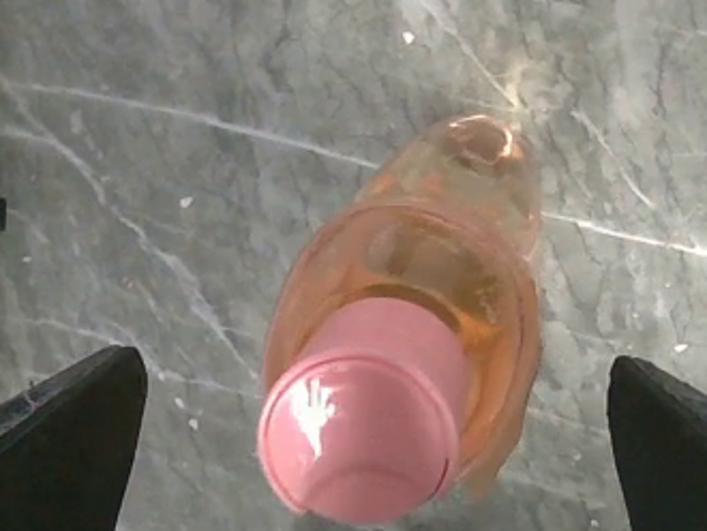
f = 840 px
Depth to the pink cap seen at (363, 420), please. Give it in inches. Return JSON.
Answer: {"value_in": 4.8}
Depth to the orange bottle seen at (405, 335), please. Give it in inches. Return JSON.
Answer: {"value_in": 5.0}
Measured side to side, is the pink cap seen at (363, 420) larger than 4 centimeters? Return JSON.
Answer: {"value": false}
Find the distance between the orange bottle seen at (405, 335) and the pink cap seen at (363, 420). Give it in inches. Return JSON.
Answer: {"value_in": 0.6}
